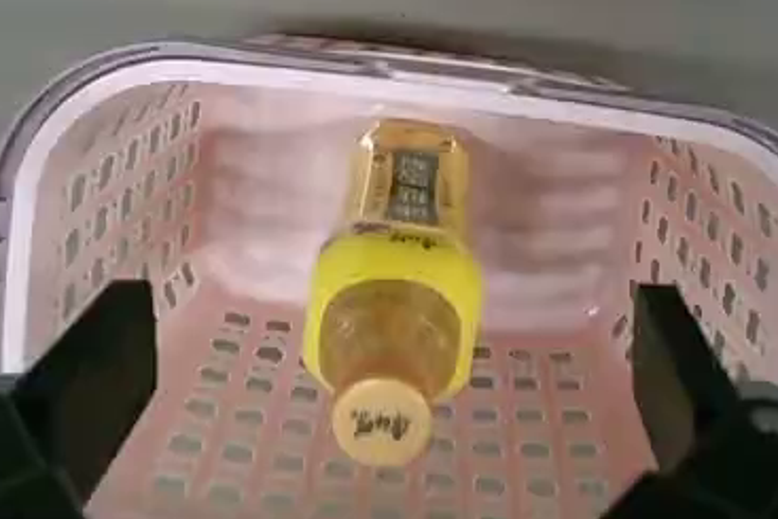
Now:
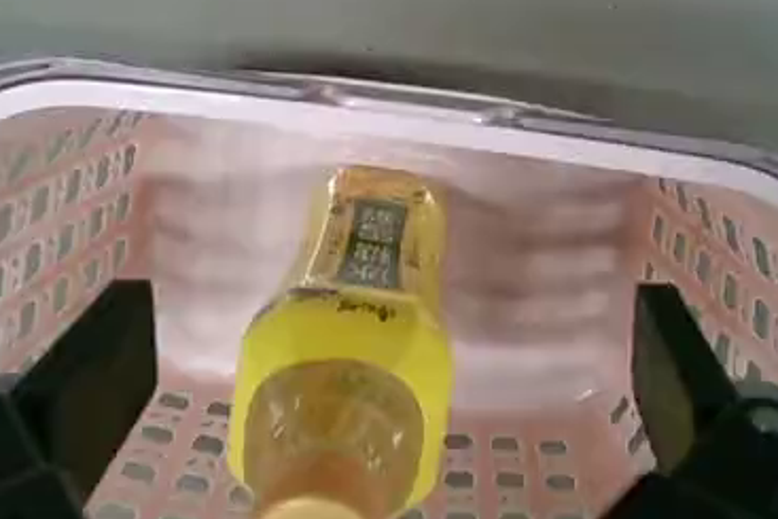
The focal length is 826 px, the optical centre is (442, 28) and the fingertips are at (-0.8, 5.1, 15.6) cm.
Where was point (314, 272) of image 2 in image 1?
[366, 211]
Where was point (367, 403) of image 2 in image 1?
[417, 312]
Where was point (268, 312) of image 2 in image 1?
[332, 242]
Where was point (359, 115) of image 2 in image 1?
[402, 85]
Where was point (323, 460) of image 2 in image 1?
[385, 354]
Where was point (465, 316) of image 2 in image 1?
[488, 246]
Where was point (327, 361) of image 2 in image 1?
[384, 280]
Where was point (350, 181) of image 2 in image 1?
[387, 132]
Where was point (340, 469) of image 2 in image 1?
[398, 360]
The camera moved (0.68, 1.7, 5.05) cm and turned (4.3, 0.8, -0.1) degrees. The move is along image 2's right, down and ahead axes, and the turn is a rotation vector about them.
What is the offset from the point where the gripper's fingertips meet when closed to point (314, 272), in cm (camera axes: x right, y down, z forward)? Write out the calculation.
Match in image 1: (366, 211)
Lens distortion: small
With the camera's turn undone = (366, 211) rotated by (-4.3, -0.8, 0.1) degrees = (352, 277)
Parallax in x = 352 - 314 = 38 px
Pixels from centre = 352 - 442 = -90 px
Depth = (focal length × move right - pixels from centre × move ahead) / parallax = (826 × 0.68 - (-90) × 5.05) / 38 = (561.68 - (-454.5)) / 38 = 1016.18 / 38 = 26.7 cm
Right of the camera = (x - centre x) × depth / focal length = (314 - 442) × 26.7 / 826 = -4.1 cm
Down from the camera = (y - centre y) × depth / focal length = (272 - 28) × 26.7 / 826 = 7.9 cm
From the fingertips = (right, down, depth) - fingertips = (-4.1, 7.9, 26.7) - (-0.8, 5.1, 15.6) = (-3.3, 2.8, 11.1) cm
Would closing now pinch that exact spot? no
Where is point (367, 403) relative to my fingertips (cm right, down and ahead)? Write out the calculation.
Match in image 1: (417, 312)
Lens distortion: small
With the camera's turn undone = (417, 312) rotated by (-4.3, -0.8, 0.1) degrees = (404, 383)
Parallax in x = 404 - 367 = 37 px
Pixels from centre = 404 - 442 = -38 px
Depth = (focal length × move right - pixels from centre × move ahead) / parallax = (826 × 0.68 - (-38) × 5.05) / 37 = (561.68 - (-191.9)) / 37 = 753.58 / 37 = 20.4 cm
Right of the camera = (x - centre x) × depth / focal length = (367 - 442) × 20.4 / 826 = -1.9 cm
Down from the camera = (y - centre y) × depth / focal length = (403 - 28) × 20.4 / 826 = 9.3 cm
From the fingertips = (right, down, depth) - fingertips = (-1.9, 9.3, 20.4) - (-0.8, 5.1, 15.6) = (-1.1, 4.2, 4.8) cm
Would closing now pinch that exact spot? no
